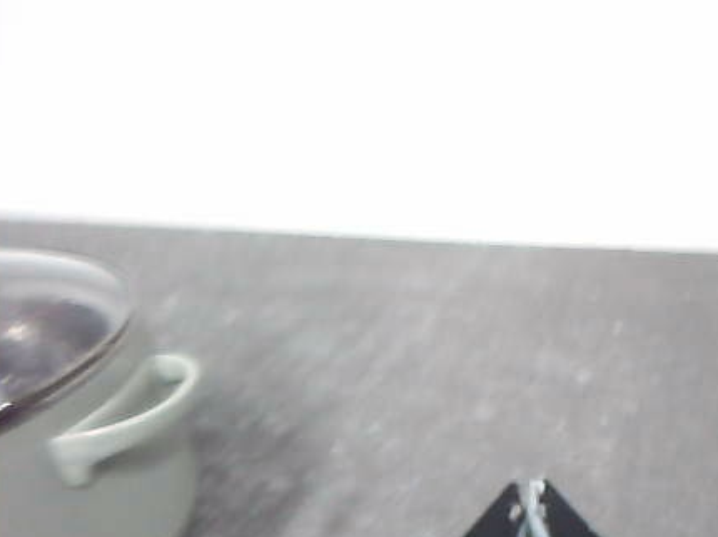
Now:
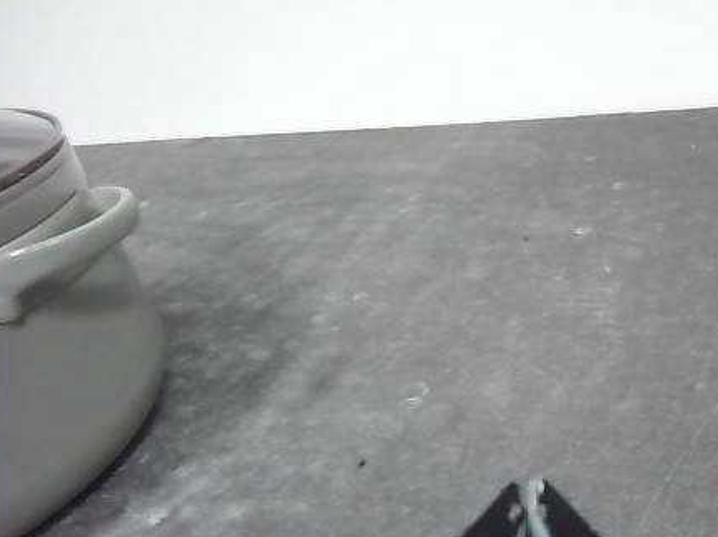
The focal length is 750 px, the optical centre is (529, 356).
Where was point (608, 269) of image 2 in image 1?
[605, 422]
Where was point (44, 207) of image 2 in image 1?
[117, 379]
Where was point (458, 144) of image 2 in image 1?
[472, 264]
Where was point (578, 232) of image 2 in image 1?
[579, 378]
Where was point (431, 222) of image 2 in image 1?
[444, 351]
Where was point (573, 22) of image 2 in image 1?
[587, 164]
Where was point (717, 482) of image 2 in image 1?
out of view
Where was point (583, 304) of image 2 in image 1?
[581, 459]
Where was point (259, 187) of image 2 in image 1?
[283, 293]
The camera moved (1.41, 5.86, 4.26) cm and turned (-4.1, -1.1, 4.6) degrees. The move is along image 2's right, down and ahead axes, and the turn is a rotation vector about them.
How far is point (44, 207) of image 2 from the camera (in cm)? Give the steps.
In image 1: (117, 379)
Lens distortion: small
Corrected for the turn = (117, 379) rotated by (4.1, 1.1, -4.6) degrees = (137, 357)
Disparity in y = 357 − 207 = 150 px
Pixels from centre = 357 − 356 = 1 px
Depth = (focal length × move down − pixels from centre × move ahead) / disparity = (750 × 5.86 − 1 × 4.26) / 150 = (4395 − 4.26) / 150 = 4390.74 / 150 = 29.3 cm
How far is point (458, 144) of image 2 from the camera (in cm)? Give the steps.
In image 1: (472, 264)
Lens distortion: small
Corrected for the turn = (472, 264) rotated by (4.1, 1.1, -4.6) degrees = (476, 214)
Disparity in y = 214 − 144 = 70 px
Pixels from centre = 214 − 356 = -142 px
Depth = (focal length × move down − pixels from centre × move ahead) / disparity = (750 × 5.86 − (-142) × 4.26) / 70 = (4395 − (-604.92)) / 70 = 4999.92 / 70 = 71.4 cm
